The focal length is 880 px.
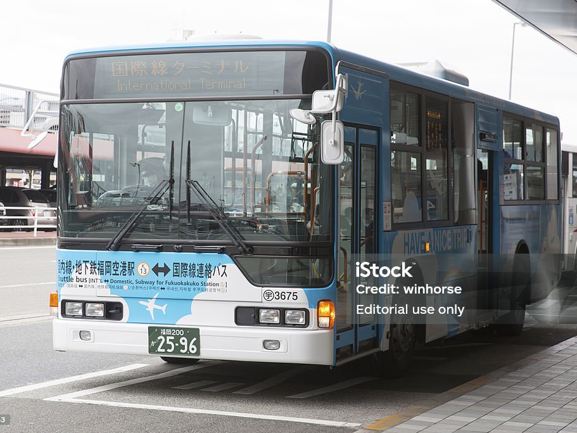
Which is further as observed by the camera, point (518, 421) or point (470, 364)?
point (470, 364)

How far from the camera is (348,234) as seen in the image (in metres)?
7.59

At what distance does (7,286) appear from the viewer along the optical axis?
16421mm

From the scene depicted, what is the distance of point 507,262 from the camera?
11.7 m

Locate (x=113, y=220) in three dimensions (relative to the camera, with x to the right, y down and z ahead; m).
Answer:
(-1.50, 0.03, 7.55)

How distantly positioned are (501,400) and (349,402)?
4.19ft

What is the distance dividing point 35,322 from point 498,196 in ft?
20.8

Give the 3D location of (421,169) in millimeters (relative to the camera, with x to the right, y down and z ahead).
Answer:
(1353, -477, 8969)

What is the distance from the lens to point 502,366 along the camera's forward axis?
32.5ft

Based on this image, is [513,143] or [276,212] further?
[513,143]

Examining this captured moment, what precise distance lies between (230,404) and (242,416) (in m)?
0.47

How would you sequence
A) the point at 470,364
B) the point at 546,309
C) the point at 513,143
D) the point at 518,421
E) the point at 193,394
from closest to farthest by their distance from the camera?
the point at 518,421 → the point at 193,394 → the point at 470,364 → the point at 513,143 → the point at 546,309

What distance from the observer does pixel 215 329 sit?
7231 millimetres

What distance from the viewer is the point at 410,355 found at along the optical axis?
8953 millimetres

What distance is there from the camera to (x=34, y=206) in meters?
34.1

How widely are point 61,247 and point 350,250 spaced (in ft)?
8.33

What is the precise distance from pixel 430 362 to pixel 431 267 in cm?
153

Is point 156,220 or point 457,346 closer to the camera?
point 156,220

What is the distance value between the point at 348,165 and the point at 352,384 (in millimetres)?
2234

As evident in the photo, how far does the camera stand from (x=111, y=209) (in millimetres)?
7557

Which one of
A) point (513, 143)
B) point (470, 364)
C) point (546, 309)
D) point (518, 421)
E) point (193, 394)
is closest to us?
point (518, 421)

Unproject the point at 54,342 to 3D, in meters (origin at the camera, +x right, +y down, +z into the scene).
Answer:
(-2.04, 1.10, 7.69)

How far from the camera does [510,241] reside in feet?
38.4
